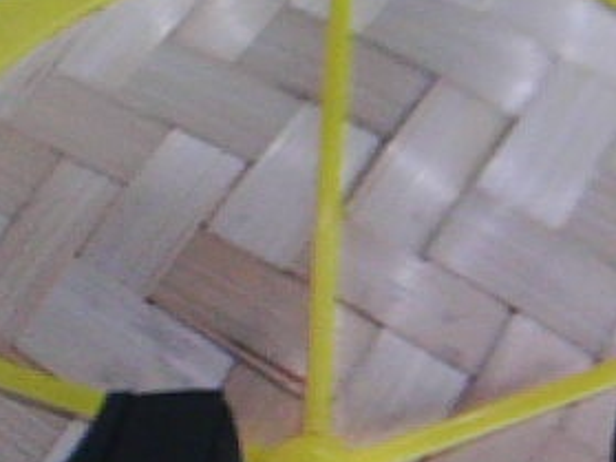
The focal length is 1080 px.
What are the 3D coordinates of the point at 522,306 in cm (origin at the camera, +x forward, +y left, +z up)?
(17.1, -3.4, -1.2)

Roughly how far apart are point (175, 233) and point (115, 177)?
0.015 m

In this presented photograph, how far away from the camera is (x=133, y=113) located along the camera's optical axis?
7.37 inches

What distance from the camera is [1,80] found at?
196 mm

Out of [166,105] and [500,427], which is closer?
[500,427]

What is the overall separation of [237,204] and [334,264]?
0.062 ft

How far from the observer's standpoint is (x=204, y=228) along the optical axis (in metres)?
0.177

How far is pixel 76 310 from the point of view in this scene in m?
0.178

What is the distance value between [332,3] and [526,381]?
72 millimetres

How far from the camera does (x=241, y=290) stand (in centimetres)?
17.2

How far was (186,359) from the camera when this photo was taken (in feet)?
0.563

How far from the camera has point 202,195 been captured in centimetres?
17.9

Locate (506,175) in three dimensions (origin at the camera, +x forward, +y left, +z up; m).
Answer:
(0.176, -0.033, 0.009)

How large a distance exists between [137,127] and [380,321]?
2.10 inches

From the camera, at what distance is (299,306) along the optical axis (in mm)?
171

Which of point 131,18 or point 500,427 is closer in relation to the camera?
point 500,427

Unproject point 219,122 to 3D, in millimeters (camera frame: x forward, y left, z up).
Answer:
(183, 15, 18)

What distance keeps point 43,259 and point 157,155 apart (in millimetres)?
25

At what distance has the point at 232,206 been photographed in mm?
177

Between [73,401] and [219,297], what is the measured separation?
28 millimetres
